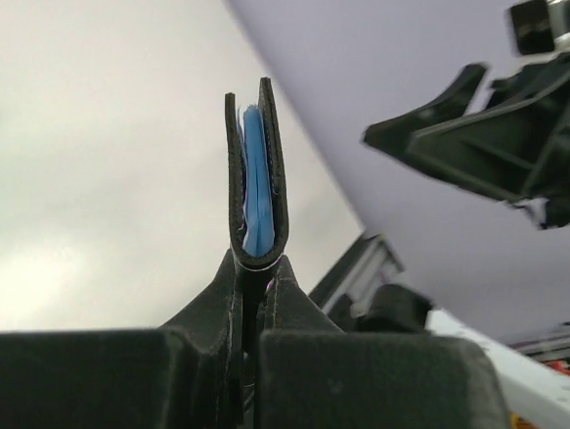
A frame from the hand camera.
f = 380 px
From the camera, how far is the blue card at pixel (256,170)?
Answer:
It's roughly 110 millimetres from the lens.
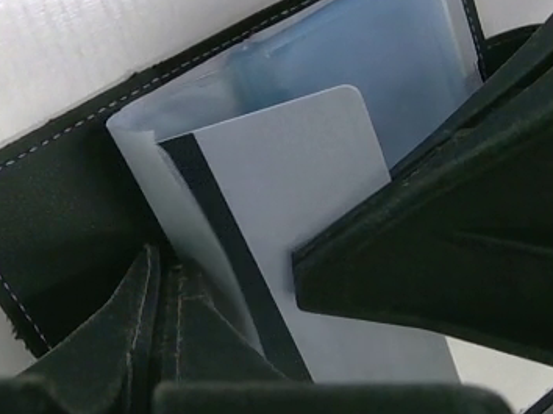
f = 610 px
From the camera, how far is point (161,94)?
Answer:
It's roughly 144 millimetres from the lens.
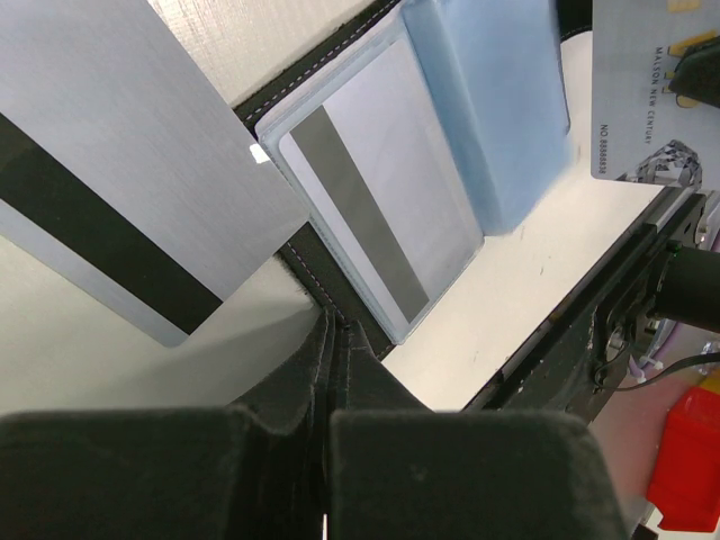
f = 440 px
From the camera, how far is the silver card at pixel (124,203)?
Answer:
It's roughly 102 millimetres from the lens.
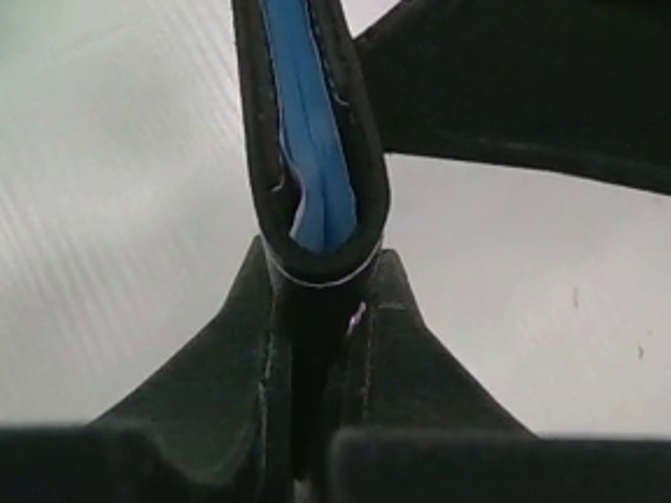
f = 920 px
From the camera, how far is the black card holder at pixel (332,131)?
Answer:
It's roughly 103 millimetres from the lens.
